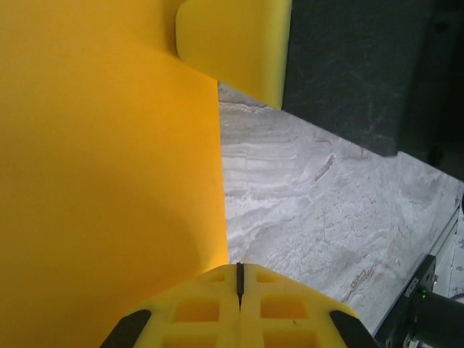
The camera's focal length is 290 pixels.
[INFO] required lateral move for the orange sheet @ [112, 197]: Left.
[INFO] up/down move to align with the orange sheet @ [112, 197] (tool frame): Up by 2.8 cm.
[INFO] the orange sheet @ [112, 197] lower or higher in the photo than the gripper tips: Higher.
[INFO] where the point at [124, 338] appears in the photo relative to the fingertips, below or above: Below.
